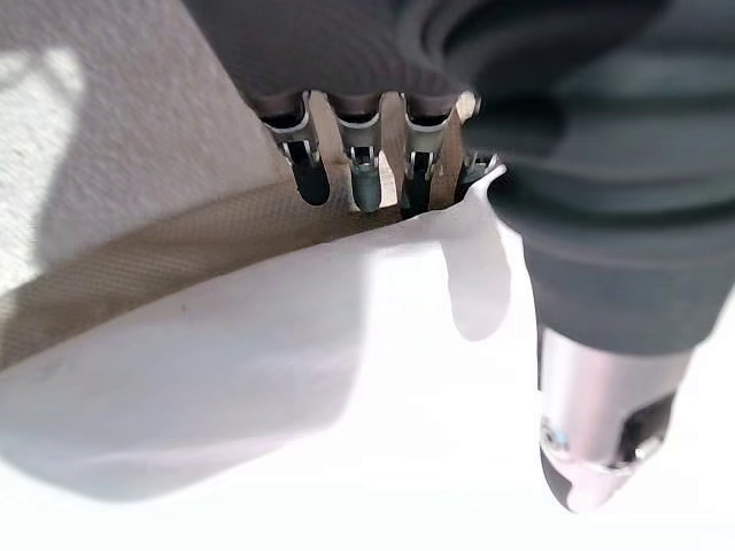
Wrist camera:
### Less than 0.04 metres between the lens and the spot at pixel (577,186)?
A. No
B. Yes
A

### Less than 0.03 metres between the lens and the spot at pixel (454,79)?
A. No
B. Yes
A

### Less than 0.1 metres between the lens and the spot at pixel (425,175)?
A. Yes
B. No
B

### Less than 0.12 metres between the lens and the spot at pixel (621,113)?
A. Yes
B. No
A

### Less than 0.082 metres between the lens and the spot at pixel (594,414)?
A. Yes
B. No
B

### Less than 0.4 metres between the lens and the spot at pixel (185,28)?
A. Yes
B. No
A

